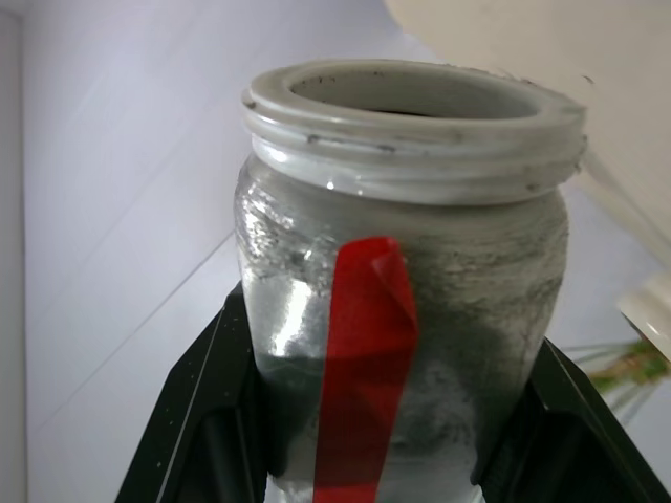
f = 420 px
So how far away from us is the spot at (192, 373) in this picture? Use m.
0.062 m

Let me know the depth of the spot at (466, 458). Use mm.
65 mm

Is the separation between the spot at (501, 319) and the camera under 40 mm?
no

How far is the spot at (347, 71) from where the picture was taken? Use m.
0.067 m

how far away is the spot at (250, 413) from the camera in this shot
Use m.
0.061 m

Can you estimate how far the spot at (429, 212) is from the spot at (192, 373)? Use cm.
4.2 cm

